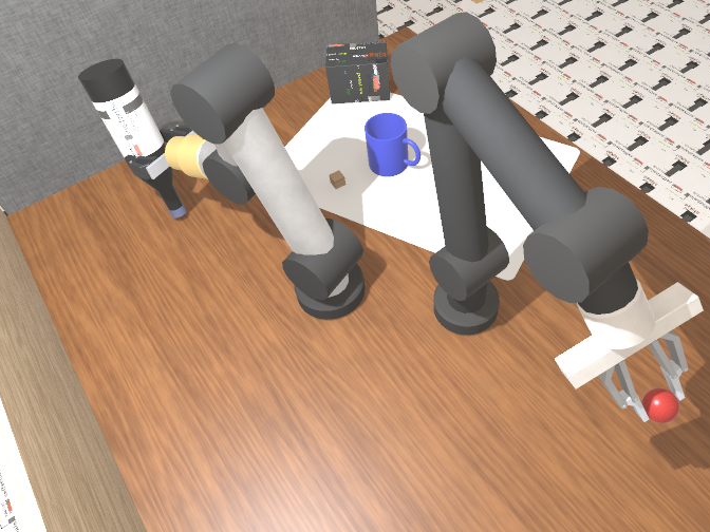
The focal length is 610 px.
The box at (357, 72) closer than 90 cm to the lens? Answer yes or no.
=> no
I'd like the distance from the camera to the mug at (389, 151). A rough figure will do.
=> approximately 118 cm
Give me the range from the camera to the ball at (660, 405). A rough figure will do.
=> approximately 71 cm
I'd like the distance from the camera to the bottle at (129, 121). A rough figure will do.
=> approximately 104 cm
